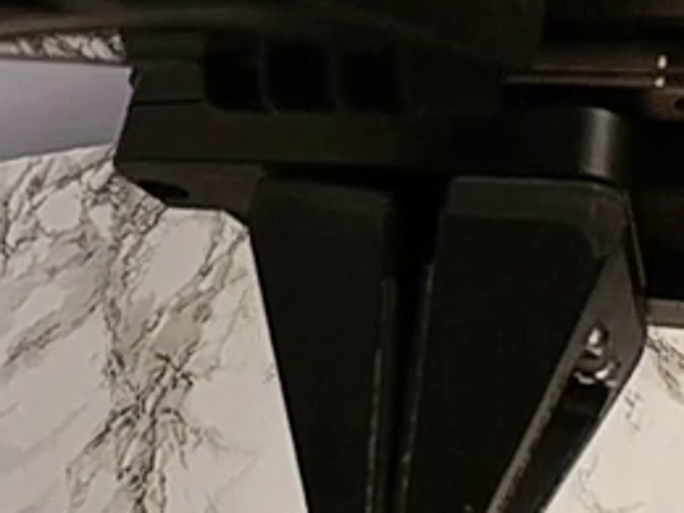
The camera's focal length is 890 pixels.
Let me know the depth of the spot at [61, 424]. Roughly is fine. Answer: That's 20 in.
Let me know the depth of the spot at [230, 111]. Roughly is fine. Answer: That's 4 in.
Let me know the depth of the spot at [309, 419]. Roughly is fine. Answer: That's 4 in.
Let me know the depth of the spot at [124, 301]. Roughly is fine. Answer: That's 22 in.
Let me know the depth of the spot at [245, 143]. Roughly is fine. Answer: That's 4 in.
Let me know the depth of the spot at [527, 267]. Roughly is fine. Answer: That's 4 in.
